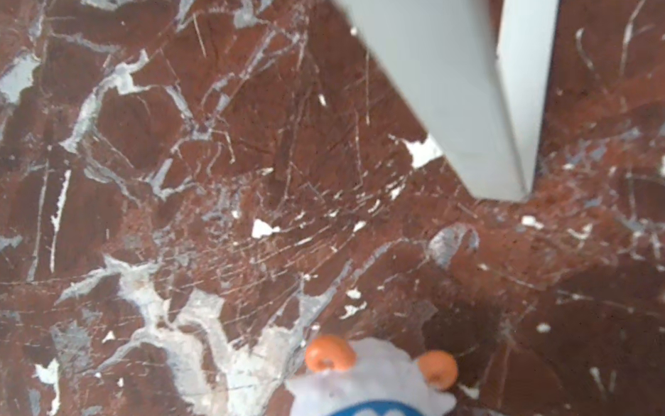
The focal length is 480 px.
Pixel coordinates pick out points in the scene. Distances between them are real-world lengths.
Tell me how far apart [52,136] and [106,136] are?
0.025 m

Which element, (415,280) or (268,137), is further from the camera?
(268,137)

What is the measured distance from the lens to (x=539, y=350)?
9.8 cm

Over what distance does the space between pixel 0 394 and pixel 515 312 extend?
171mm

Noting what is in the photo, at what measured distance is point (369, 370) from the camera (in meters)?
0.089

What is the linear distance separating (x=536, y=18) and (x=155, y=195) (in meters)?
0.115

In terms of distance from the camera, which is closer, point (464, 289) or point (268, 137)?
point (464, 289)

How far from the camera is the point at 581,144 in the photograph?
10.2 cm

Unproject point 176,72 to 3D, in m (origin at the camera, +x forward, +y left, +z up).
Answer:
(0.158, 0.046, 0.038)

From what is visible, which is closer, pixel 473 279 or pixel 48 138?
pixel 473 279

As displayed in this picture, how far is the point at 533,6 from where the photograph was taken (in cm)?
11.1

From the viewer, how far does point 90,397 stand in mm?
152

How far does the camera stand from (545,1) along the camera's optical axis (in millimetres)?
110

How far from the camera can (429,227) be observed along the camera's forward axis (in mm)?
114

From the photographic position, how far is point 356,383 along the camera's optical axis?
0.087 metres

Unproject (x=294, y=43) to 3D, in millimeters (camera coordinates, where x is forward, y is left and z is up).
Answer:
(141, 9, 42)

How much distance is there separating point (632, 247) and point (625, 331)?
0.054 ft
